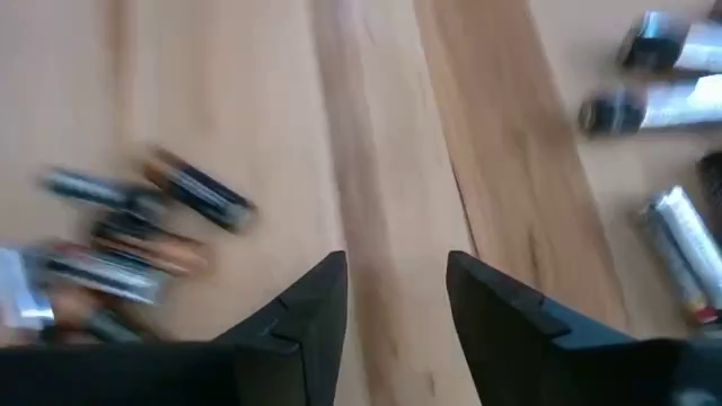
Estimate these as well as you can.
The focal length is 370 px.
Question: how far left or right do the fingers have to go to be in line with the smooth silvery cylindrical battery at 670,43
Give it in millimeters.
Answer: 89 to the right

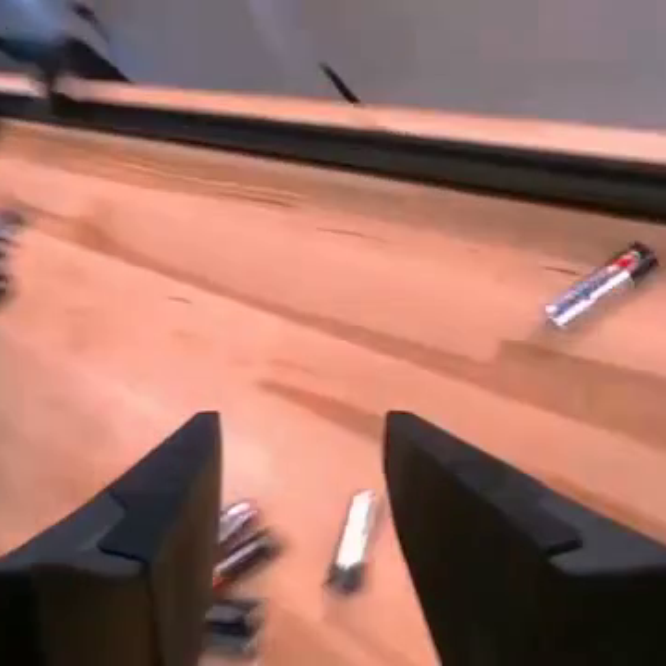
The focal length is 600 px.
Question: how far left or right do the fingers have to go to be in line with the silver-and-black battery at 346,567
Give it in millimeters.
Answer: 35 to the right

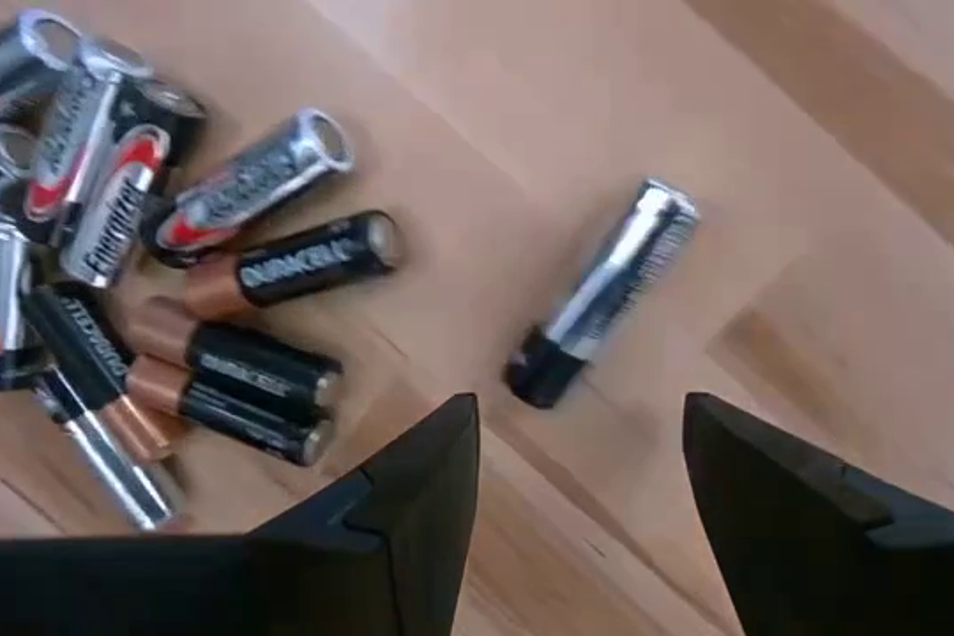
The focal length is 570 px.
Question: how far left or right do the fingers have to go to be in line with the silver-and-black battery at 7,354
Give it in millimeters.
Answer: 142 to the left

